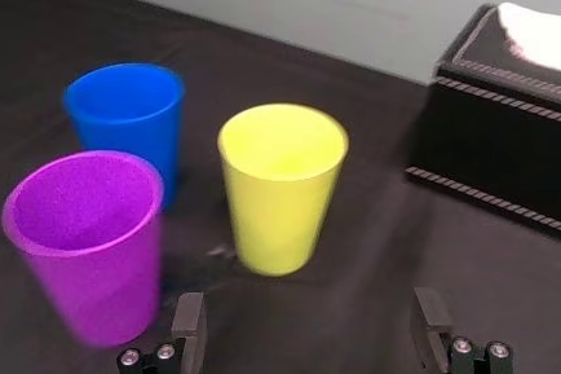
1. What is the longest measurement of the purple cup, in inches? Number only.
3.6
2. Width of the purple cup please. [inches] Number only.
2.3
